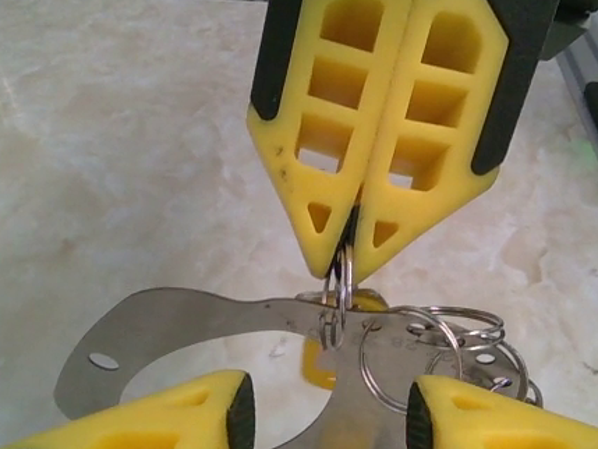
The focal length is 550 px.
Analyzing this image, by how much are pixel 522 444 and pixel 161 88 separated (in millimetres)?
458

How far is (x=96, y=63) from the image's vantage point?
1.676 feet

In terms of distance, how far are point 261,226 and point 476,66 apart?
0.878ft

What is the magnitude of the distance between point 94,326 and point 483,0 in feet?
0.888

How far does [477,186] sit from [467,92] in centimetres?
1.8

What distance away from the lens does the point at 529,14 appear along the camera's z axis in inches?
3.79

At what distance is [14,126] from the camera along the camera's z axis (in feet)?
1.447

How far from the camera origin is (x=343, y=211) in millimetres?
109

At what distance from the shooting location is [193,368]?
287 millimetres

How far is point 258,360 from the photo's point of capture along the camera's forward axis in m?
0.290

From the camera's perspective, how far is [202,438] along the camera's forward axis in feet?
0.231

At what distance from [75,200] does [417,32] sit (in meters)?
0.329

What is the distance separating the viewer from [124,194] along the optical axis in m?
0.383

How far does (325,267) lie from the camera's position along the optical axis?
0.113 metres

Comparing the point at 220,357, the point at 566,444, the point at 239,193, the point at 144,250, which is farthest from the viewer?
the point at 239,193

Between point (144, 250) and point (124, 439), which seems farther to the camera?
point (144, 250)

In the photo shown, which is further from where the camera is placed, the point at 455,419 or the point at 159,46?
the point at 159,46

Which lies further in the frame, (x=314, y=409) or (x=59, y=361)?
(x=59, y=361)

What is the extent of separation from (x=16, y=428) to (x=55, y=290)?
82 millimetres

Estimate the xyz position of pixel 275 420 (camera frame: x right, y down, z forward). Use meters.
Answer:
(-0.011, 0.094, 0.267)

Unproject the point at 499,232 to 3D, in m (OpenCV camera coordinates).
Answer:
(0.132, 0.005, 0.353)

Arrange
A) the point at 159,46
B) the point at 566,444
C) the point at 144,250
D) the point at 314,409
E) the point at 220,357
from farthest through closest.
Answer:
1. the point at 159,46
2. the point at 144,250
3. the point at 220,357
4. the point at 314,409
5. the point at 566,444

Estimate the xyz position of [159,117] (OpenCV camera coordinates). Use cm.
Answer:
(-11.2, -8.7, 44.7)
